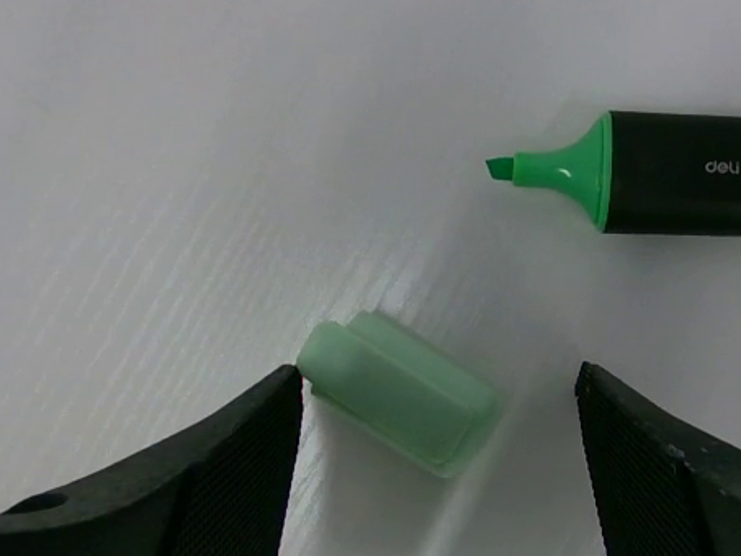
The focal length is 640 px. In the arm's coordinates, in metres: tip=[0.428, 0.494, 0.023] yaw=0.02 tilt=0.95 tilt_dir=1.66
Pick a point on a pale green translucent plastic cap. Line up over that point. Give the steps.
Pale green translucent plastic cap: pixel (399, 396)
Going straight down, the gripper lands at: (437, 381)
Offset right in the picture ≈ -0.007 m
Offset up in the picture ≈ -0.003 m
Picture right, in the arm's axes = (cos(yaw), sin(yaw)) = (cos(0.02), sin(0.02)) = (1.000, 0.020)
Picture up, in the arm's axes = (-sin(yaw), cos(yaw)) = (-0.020, 1.000)
Move = offset right · picture right + offset up · picture up = -0.007 · (1.000, 0.020) + (-0.003) · (-0.020, 1.000) = (-0.007, -0.003) m
New position = tip + move = (0.428, 0.494) + (-0.007, -0.003) = (0.421, 0.491) m
Distance to move = √((-0.007)² + (-0.003)²) = 0.008 m
Lined up already (within 0.02 m)? 0.008 < 0.02, so yes
